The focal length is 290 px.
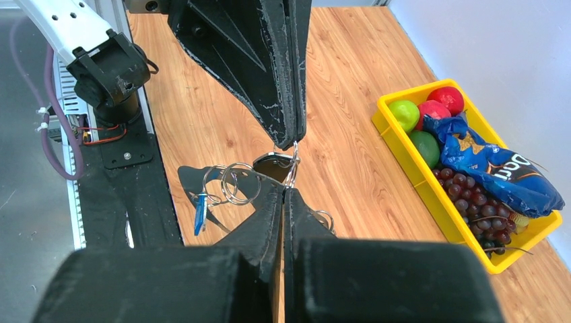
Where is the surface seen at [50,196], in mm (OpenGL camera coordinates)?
(-322, -51, -398)

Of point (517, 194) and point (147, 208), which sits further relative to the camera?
point (517, 194)

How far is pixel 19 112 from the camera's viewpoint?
437mm

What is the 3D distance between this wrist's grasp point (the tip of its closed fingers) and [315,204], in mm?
364

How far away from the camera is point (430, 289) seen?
3.1 cm

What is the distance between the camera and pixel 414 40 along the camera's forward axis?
819mm

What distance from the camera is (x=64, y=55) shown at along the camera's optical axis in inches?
13.36

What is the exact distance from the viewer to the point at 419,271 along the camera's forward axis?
1.26 inches

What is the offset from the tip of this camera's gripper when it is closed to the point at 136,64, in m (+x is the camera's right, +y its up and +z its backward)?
(-0.186, 0.143, -0.227)

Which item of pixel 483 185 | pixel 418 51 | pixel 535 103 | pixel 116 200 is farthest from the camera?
pixel 418 51

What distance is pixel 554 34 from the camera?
554 mm

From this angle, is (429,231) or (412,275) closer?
(412,275)

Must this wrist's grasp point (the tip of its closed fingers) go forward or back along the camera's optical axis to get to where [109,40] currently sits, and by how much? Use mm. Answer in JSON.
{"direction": "forward", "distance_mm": 207}

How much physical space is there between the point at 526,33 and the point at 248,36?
2.373 ft

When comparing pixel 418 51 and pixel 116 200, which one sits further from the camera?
pixel 418 51

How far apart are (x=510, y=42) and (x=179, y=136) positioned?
2.340ft

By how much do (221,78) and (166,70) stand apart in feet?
1.50

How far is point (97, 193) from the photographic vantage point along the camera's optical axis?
0.41 m

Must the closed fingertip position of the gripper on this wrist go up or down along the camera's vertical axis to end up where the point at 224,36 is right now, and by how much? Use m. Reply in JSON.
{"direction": "up", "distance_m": 0.075}

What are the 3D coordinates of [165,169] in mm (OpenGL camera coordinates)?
(-188, -15, -463)

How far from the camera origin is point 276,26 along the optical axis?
119mm

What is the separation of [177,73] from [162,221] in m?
0.29

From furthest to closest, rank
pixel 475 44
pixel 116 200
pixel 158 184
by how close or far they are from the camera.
pixel 475 44 > pixel 158 184 > pixel 116 200

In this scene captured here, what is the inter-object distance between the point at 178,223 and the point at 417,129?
0.49 meters

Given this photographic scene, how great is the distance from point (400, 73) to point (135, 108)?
620mm

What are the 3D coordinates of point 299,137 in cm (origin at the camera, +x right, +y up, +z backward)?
(0.8, 1.1, -14.2)

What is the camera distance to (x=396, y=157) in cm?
59.8
